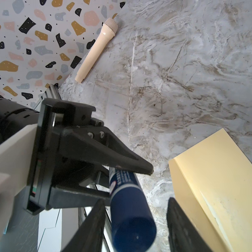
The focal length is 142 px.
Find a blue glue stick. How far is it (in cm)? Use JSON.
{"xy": [131, 215], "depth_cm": 7.7}
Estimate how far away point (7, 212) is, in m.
0.08
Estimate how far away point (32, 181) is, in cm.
12.6
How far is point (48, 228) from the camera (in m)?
0.35
